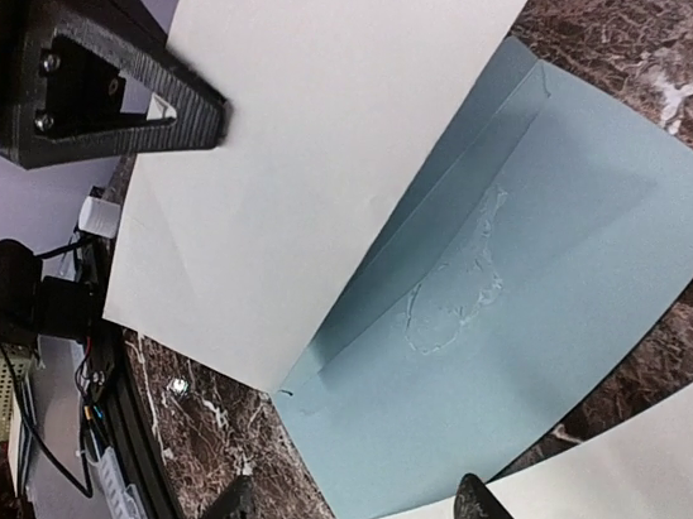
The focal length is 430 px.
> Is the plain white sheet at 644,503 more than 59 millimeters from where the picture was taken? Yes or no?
Yes.
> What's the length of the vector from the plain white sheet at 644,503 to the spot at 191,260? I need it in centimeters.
18.4 centimeters.
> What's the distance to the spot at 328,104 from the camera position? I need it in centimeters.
11.7 centimeters.
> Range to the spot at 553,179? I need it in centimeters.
15.7 centimeters.
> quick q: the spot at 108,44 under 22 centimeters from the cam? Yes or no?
Yes.
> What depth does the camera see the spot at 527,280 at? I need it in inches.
6.1 inches.
